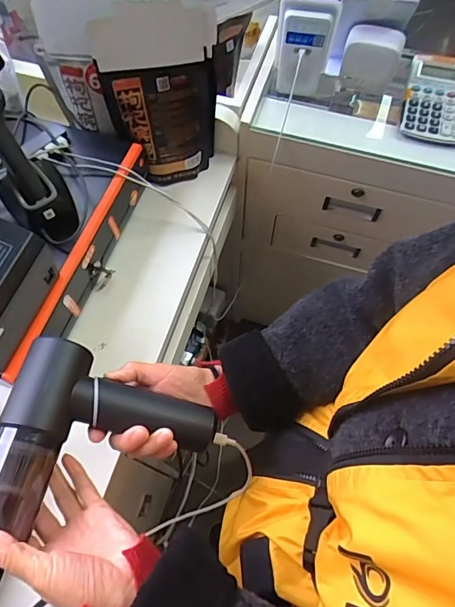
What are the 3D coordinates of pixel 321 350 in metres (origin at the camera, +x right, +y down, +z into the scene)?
(0.095, 0.047, 0.435)

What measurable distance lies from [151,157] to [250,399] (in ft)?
1.463

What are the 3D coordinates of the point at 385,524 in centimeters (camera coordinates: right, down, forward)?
(8.0, 11.2, 22.1)

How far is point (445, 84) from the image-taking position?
0.683 metres

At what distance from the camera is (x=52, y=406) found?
369mm

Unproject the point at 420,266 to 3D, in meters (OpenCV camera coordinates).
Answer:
(0.166, -0.032, 0.373)

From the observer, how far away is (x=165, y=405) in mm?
415

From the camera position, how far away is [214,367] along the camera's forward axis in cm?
46.4

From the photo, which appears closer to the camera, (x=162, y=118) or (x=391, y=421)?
(x=391, y=421)

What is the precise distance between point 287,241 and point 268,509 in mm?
641

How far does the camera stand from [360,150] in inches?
26.81

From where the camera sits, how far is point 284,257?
3.648 ft

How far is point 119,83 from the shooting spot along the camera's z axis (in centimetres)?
59.8

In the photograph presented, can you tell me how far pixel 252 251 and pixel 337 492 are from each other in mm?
857

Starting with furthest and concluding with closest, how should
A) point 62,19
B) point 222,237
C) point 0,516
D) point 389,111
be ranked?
point 389,111, point 222,237, point 62,19, point 0,516

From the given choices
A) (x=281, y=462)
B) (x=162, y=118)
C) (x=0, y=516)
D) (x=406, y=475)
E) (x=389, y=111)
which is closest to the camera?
(x=406, y=475)

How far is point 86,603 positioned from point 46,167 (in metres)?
0.545

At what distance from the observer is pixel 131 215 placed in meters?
0.720

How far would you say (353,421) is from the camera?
286mm

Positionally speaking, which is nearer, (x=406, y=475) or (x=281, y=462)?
(x=406, y=475)

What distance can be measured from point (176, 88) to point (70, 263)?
0.973ft

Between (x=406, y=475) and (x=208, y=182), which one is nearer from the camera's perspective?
(x=406, y=475)
